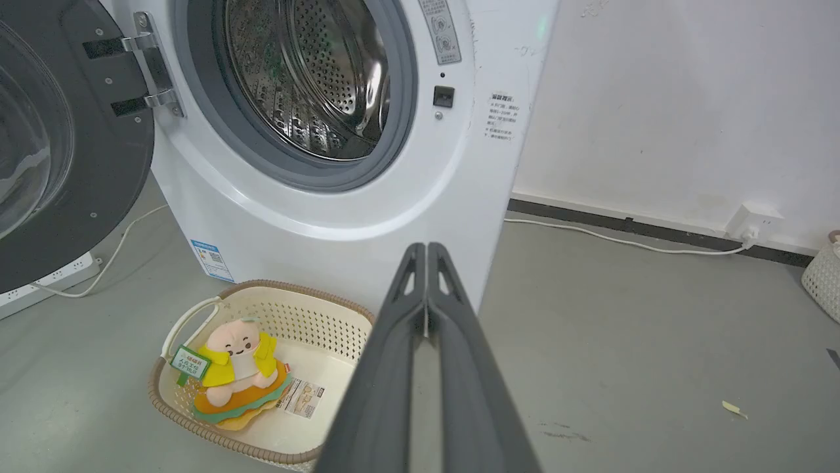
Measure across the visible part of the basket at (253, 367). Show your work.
Physical size ≈ 25.0 cm
Endpoints: (220, 445), (289, 284)
Apparent size = √((289 − 220)² + (445 − 284)²) = 175 px
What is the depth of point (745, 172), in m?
0.763
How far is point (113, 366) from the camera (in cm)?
59.1
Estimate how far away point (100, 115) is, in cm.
39.9
